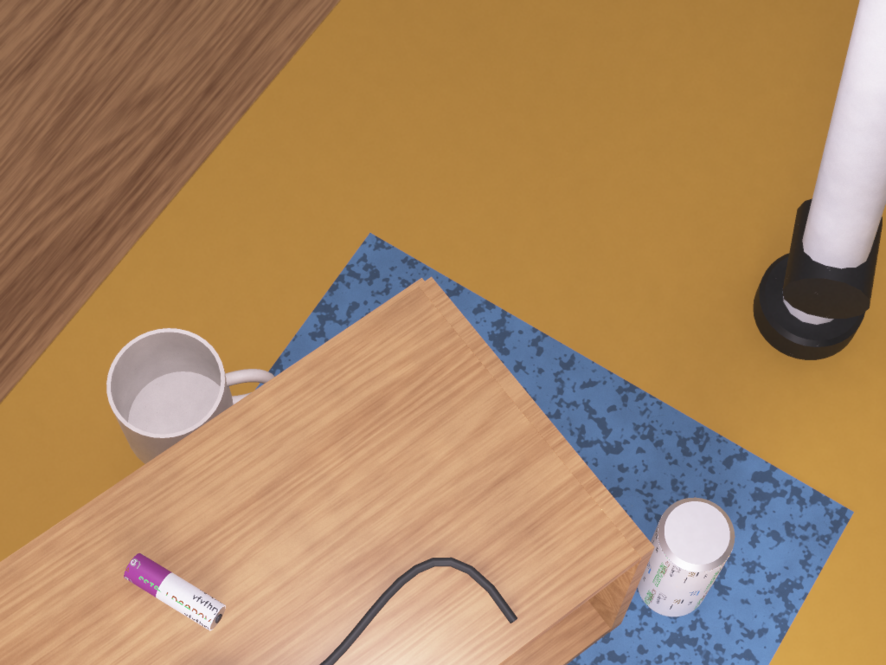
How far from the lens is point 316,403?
3.628 ft

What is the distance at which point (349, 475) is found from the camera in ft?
3.564

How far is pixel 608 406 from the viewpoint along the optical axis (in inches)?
52.17

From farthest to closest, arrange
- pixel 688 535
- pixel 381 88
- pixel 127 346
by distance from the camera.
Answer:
pixel 381 88 > pixel 127 346 > pixel 688 535

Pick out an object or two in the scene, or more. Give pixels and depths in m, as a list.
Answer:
- battery (175,591): 1.036 m
- mug (170,389): 1.324 m

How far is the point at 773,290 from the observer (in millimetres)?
1329

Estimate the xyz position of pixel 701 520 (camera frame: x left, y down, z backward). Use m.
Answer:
(-0.177, 0.129, -1.149)

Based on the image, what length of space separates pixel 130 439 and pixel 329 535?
0.842 feet

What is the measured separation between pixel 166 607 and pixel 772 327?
541mm

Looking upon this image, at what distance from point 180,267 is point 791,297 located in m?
0.491

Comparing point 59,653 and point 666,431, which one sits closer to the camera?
point 59,653

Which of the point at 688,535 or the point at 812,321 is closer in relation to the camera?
the point at 688,535

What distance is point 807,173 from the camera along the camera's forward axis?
1.411m

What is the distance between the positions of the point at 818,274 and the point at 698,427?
16.7 centimetres

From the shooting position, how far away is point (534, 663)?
4.042ft

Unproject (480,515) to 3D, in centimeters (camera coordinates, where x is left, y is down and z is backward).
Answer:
(-2.4, 11.8, -107.6)

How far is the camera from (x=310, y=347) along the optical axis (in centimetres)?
134.3

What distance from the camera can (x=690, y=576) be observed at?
3.771 ft
